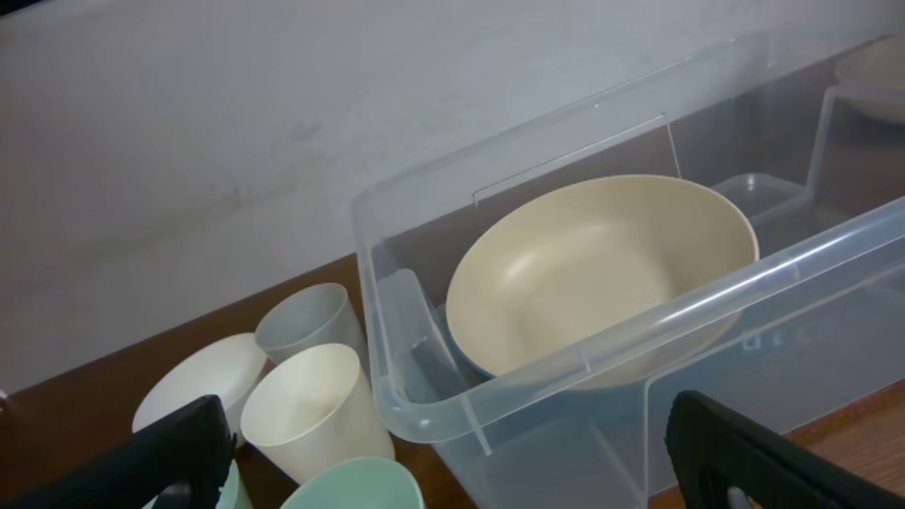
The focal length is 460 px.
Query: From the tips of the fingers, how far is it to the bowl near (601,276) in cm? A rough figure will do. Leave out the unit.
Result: 29
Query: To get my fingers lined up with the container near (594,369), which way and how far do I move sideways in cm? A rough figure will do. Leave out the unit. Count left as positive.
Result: -5
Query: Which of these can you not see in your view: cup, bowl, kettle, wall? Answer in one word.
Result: Kettle
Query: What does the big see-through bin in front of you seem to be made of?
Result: Clear plastic
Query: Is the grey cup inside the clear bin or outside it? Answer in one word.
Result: Outside
